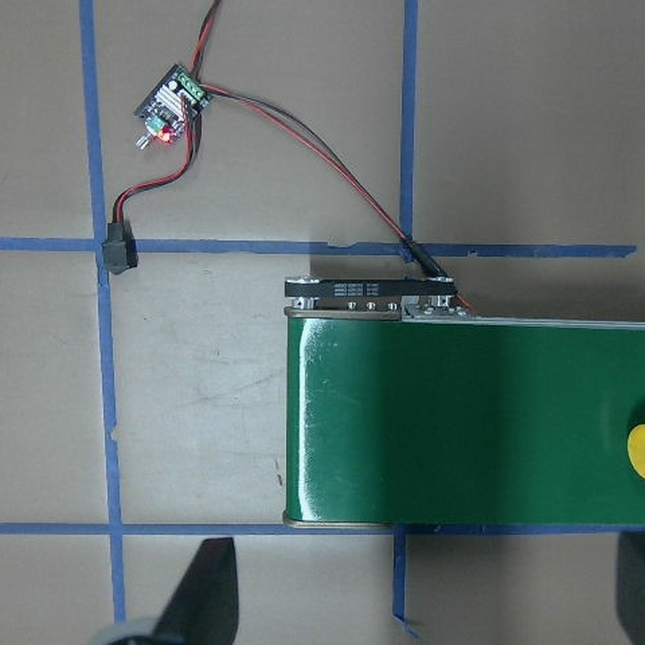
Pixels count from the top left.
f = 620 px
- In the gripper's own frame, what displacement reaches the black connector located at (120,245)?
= Left by 8.1 in / up by 3.2 in / forward by 12.6 in.
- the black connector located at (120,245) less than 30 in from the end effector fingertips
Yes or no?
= Yes.
